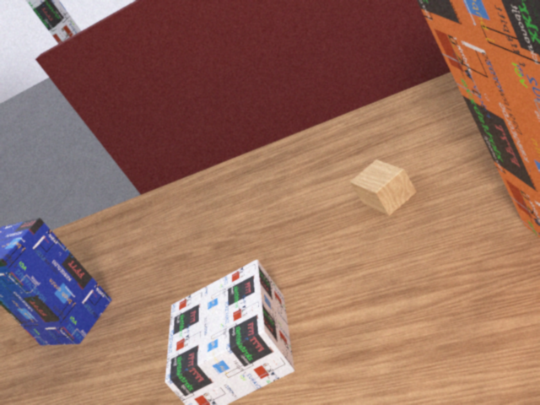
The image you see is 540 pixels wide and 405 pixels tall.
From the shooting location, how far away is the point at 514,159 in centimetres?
47.8

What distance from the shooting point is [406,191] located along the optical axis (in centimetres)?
66.5

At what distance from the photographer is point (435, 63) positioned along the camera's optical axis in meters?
1.073

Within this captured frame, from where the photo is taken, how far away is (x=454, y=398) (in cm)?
46.4

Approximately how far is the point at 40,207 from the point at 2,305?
272.4cm

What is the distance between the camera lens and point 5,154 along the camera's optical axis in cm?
469.9

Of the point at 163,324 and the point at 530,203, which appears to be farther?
the point at 163,324

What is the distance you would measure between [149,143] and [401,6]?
50.3 centimetres

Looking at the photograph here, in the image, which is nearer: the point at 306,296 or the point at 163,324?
the point at 306,296

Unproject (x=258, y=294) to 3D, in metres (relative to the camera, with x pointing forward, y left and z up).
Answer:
(0.588, 0.009, -0.075)

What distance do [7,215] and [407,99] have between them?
313.9 centimetres

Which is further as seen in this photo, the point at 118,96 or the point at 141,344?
the point at 118,96

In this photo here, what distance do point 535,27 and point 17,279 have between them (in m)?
0.586

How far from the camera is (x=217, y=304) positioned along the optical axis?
1.998 ft

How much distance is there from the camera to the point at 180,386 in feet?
1.853

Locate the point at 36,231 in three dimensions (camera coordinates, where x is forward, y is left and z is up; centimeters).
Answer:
(76.7, 24.8, -3.1)

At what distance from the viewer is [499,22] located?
1.194 ft

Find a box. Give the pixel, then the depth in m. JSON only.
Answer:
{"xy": [229, 339], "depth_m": 0.560}
